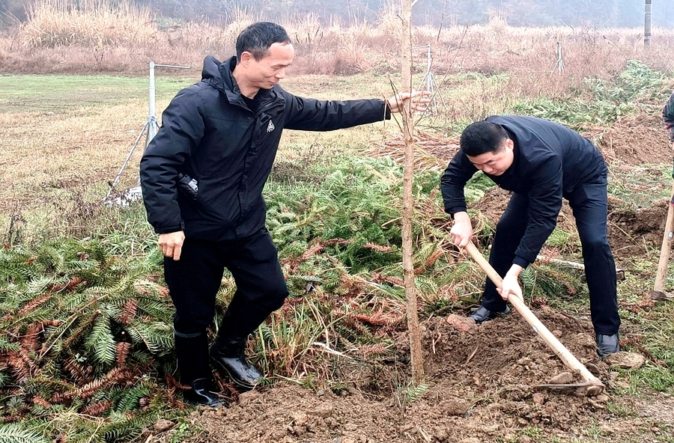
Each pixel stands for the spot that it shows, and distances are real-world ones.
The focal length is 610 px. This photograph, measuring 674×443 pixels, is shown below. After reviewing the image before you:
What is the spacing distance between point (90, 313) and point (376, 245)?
233 cm

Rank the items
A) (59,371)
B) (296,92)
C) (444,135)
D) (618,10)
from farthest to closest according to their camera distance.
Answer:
(618,10) > (296,92) > (444,135) > (59,371)

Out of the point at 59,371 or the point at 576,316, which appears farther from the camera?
the point at 576,316

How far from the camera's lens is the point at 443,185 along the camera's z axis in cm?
364

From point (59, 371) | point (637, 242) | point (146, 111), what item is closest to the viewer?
point (59, 371)

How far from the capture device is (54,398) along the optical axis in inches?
122

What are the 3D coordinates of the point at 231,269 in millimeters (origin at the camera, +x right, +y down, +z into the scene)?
(-551, 251, 3160)

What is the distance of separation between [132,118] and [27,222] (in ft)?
21.7

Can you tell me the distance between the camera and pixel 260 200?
3164 millimetres

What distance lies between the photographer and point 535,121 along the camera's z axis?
3498 millimetres

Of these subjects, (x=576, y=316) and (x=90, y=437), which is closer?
(x=90, y=437)

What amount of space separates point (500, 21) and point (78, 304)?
3365cm

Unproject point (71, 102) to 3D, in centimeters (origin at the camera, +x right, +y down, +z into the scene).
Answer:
(-587, -263, 1345)

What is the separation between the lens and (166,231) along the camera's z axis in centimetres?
267

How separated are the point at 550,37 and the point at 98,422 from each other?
27227 mm

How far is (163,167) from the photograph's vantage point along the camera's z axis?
2.63 meters

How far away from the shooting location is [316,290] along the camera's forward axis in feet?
13.9

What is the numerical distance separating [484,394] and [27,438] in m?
2.19

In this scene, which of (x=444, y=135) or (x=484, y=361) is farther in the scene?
(x=444, y=135)

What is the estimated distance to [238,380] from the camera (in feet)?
11.4

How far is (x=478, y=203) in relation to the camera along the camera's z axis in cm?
640

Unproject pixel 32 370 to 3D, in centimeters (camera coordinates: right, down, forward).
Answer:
(-160, 79, 320)

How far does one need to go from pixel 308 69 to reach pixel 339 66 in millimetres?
1055
